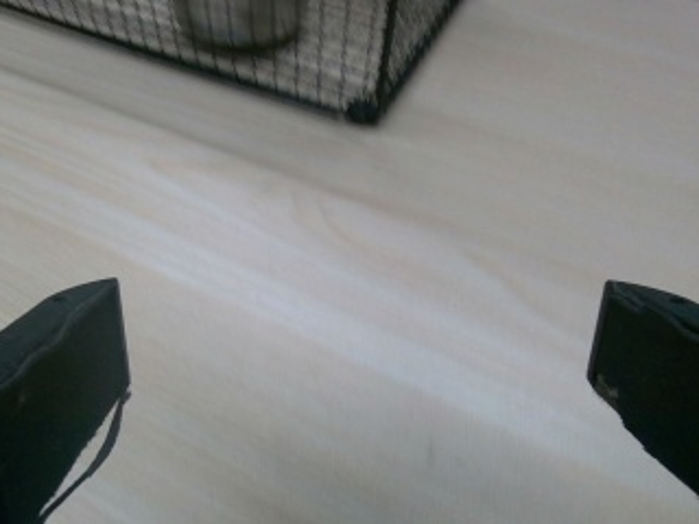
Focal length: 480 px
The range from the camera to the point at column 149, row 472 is 158 mm.
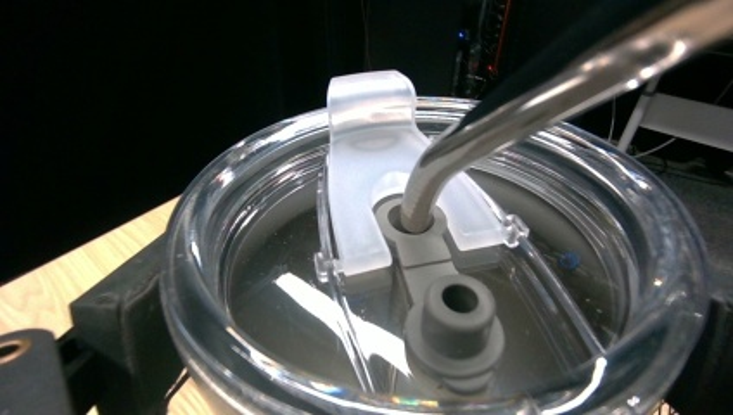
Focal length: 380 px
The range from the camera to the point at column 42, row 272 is 466 mm.
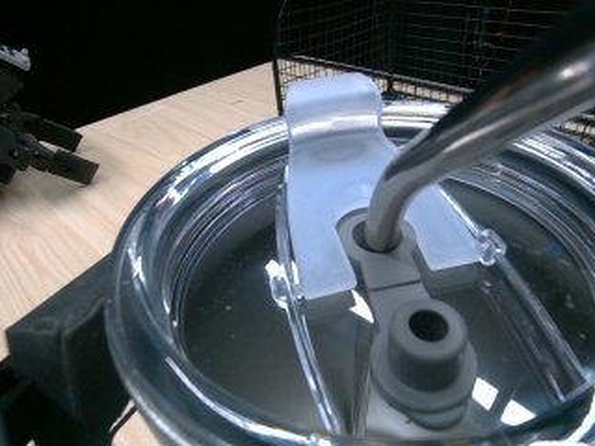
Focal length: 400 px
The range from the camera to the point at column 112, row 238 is 346 mm.
